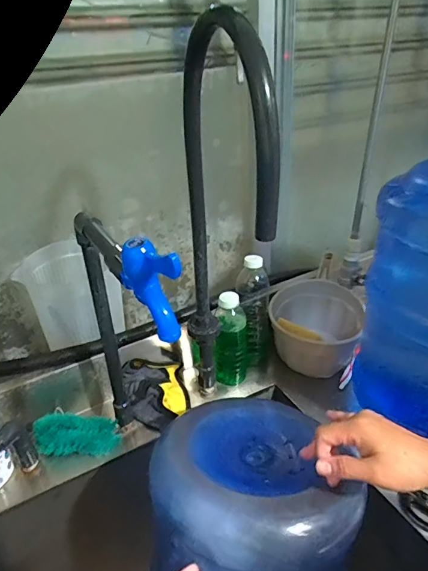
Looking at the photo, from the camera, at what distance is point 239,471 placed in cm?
49.2

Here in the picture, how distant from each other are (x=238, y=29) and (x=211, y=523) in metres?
0.456

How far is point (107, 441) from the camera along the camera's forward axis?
650 mm

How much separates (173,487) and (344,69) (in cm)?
94.1

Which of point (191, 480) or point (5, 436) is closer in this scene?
point (191, 480)

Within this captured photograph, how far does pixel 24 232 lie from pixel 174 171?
0.891 ft

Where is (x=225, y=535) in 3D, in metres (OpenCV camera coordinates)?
(0.011, 0.247, 0.420)

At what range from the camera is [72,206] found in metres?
0.698

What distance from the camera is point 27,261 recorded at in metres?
0.662

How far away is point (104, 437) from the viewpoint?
649 mm

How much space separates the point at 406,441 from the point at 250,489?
0.168 meters

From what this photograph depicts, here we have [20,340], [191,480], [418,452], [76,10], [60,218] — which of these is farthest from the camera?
[76,10]

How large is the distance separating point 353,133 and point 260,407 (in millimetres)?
778

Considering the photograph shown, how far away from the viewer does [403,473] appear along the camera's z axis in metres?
0.400

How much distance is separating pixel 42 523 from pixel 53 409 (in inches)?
6.64

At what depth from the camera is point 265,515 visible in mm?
425

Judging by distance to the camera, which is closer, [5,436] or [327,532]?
[327,532]

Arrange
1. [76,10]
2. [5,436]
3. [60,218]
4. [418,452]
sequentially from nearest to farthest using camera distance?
1. [418,452]
2. [5,436]
3. [60,218]
4. [76,10]

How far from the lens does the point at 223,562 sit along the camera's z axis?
421 millimetres

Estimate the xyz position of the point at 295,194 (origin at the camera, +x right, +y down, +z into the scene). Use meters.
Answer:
(0.185, -0.207, 0.963)

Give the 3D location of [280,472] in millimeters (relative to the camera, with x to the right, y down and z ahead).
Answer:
(77, 217, 495)

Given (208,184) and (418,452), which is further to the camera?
(208,184)

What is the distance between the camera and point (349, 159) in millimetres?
1069
